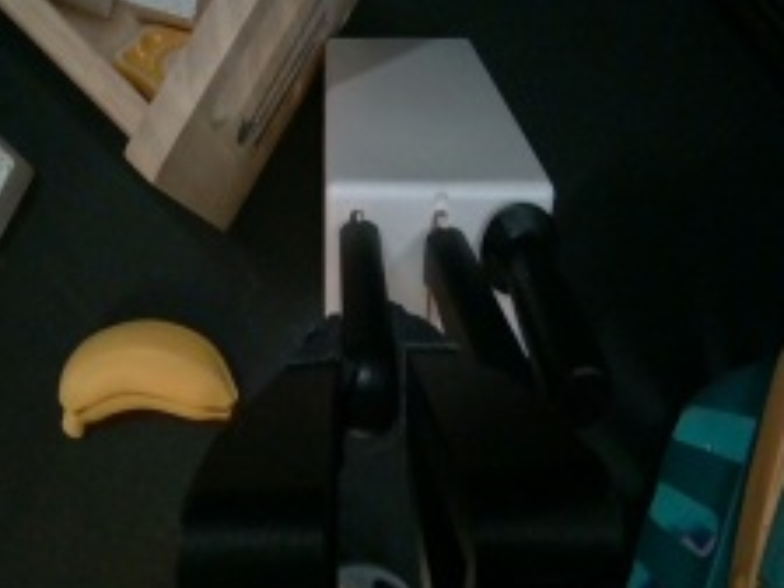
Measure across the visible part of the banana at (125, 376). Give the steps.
Real span ~ 7.8 cm
Opposite edges: (62, 384), (226, 365)
Span in the image = sqrt((226 - 62)**2 + (384 - 365)**2) = 165 px
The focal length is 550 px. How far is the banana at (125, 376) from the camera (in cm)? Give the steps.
Distance = focal length * real span / span in the image = 550 * 7.8 / 165 = 26.0 cm
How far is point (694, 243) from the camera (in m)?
0.282
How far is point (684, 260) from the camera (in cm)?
28.2
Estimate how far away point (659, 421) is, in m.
0.278
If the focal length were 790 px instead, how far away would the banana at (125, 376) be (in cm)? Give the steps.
Distance = focal length * real span / span in the image = 790 * 7.8 / 165 = 37.3 cm
